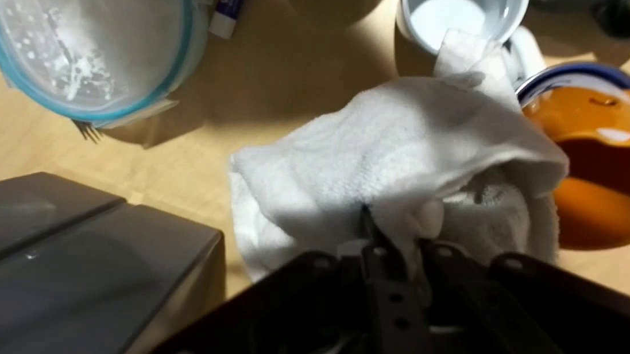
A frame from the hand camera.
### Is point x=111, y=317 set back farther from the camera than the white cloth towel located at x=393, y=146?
Yep.

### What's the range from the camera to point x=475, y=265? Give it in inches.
4.9

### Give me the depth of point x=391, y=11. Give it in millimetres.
354

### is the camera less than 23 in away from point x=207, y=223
Yep.

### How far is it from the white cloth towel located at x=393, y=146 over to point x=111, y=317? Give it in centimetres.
19.2

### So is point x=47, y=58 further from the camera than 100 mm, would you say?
Yep.

